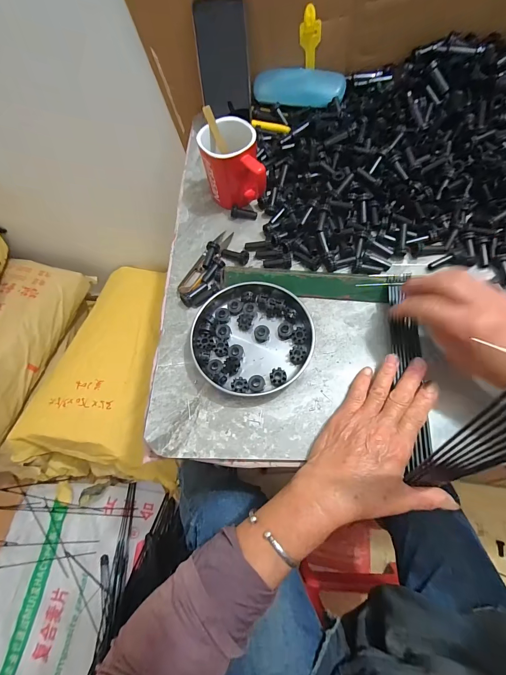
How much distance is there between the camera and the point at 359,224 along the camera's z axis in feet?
1.380

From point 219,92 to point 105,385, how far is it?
29.50 inches

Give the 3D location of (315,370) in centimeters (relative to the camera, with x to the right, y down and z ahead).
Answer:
(7.2, 3.8, 36.3)

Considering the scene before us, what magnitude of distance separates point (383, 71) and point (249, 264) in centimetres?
42.2

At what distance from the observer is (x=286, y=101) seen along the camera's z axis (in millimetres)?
524

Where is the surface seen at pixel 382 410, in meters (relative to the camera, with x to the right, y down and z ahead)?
(0.131, 0.073, 0.315)

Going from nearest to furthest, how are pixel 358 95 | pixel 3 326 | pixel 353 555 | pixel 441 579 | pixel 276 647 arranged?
pixel 276 647
pixel 441 579
pixel 358 95
pixel 3 326
pixel 353 555

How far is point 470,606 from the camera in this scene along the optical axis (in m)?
0.417

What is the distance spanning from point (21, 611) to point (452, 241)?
1540 mm

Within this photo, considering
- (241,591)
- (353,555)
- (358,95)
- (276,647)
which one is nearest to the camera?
(241,591)

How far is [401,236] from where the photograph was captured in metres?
0.407

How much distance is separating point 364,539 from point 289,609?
0.720 m

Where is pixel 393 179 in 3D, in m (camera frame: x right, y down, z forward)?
(0.193, -0.217, 0.428)

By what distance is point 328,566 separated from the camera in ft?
3.033

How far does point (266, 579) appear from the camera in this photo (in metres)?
0.259

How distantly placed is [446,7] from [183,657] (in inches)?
33.79

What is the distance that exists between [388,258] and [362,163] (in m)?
0.147

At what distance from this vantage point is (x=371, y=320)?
14.96 inches

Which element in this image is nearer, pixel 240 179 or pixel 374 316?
pixel 374 316

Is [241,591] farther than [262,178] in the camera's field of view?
No

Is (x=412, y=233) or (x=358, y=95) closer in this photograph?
(x=412, y=233)

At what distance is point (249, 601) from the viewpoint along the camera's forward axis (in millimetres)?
258

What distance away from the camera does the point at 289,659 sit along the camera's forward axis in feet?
1.174
